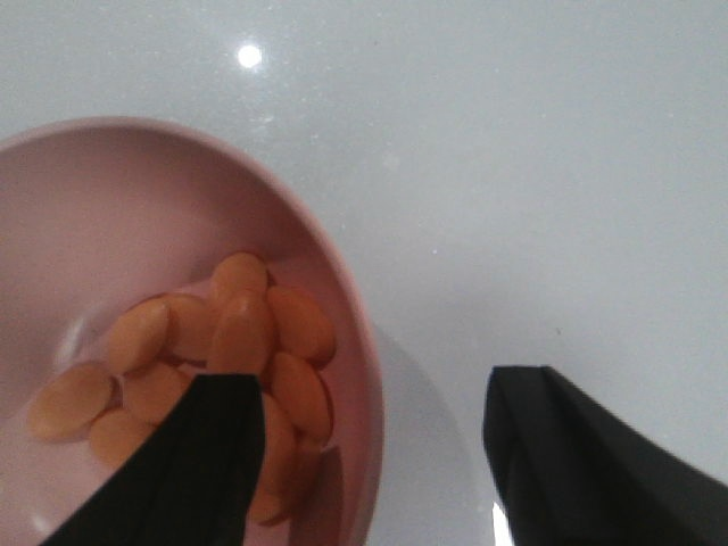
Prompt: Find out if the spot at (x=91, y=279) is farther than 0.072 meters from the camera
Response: yes

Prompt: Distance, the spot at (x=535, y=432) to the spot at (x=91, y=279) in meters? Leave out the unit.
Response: 0.137

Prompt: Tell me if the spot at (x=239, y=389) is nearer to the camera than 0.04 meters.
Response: no

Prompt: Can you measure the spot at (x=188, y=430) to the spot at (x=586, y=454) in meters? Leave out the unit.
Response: 0.062

